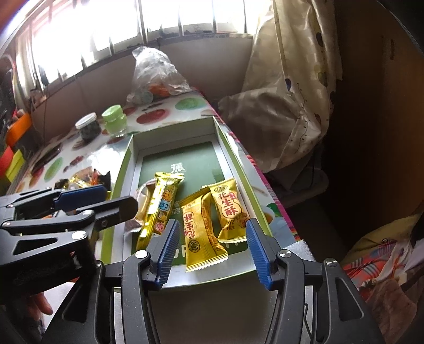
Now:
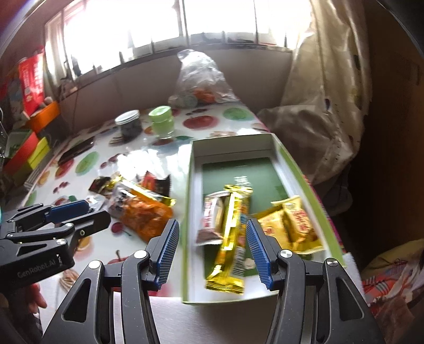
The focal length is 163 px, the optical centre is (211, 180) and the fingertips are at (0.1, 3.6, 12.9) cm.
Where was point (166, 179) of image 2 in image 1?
[107, 174]
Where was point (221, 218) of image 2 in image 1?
[145, 206]
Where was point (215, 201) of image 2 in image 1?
[141, 190]
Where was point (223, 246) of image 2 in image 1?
[141, 233]
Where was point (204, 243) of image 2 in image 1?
[130, 231]
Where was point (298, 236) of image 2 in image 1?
[224, 222]
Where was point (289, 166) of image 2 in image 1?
[225, 147]
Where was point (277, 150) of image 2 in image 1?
[217, 133]
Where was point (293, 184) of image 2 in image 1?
[231, 166]
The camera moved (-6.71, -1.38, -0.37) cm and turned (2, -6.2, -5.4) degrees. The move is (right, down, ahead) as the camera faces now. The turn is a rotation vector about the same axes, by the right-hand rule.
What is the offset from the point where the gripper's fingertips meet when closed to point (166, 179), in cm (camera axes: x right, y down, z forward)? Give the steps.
Same point in image 1: (107, 174)
Lens distortion: too large to triangulate
Estimated depth ≈ 22.8 cm
Right of the camera = (x − centre x) × depth / focal length = (166 − 211) × 22.8 / 163 = -6.3 cm
Down from the camera = (y − centre y) × depth / focal length = (179 − 180) × 22.8 / 163 = -0.1 cm
From the fingertips = (right, down, depth) − fingertips = (-6.3, -0.1, 22.8) − (0.1, 3.6, 12.9) = (-6.4, -3.7, 9.9) cm
Between the fingers? no
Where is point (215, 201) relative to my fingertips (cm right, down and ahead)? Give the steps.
Same point in image 1: (141, 190)
Lens distortion: too large to triangulate
Estimated depth ≈ 18.7 cm
Right of the camera = (x − centre x) × depth / focal length = (215 − 211) × 18.7 / 163 = 0.5 cm
Down from the camera = (y − centre y) × depth / focal length = (201 − 180) × 18.7 / 163 = 2.4 cm
From the fingertips = (right, down, depth) − fingertips = (0.5, 2.4, 18.7) − (0.1, 3.6, 12.9) = (0.4, -1.2, 5.8) cm
Between the fingers? no
